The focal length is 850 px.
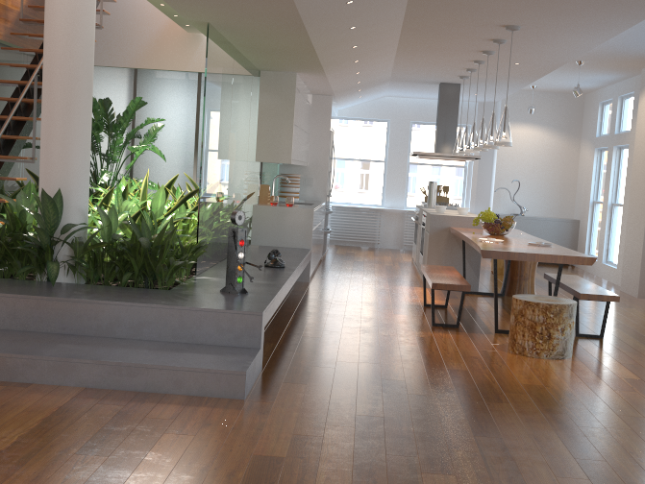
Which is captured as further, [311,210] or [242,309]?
[311,210]

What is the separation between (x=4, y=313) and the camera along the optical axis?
5.14 meters

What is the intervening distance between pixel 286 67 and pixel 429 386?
4754 millimetres

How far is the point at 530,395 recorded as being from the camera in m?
4.98

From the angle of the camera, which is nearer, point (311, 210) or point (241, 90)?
point (241, 90)

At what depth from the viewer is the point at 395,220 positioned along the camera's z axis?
14373 mm

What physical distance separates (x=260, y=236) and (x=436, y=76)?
3329 millimetres

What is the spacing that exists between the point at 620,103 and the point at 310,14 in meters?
7.14

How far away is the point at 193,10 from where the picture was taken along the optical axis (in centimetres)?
587

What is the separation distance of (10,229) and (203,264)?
149cm

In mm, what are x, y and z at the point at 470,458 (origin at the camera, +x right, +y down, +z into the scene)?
(658, 963, 3767)

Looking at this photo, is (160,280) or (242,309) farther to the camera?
(160,280)

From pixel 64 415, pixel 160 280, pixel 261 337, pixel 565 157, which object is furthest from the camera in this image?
pixel 565 157

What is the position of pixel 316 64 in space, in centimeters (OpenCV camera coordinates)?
(-6, -175, 844)

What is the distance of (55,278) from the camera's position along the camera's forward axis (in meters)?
5.44

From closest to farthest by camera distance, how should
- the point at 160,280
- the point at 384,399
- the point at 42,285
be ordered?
the point at 384,399, the point at 42,285, the point at 160,280

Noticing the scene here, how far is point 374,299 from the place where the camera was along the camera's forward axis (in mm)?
8442

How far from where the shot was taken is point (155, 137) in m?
9.22

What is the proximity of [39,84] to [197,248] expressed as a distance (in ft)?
8.36

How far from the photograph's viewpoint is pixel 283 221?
935 cm

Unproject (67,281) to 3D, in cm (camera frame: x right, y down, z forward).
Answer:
(-172, 27, 578)

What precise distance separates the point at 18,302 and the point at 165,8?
4.17 m

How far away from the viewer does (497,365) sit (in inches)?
226
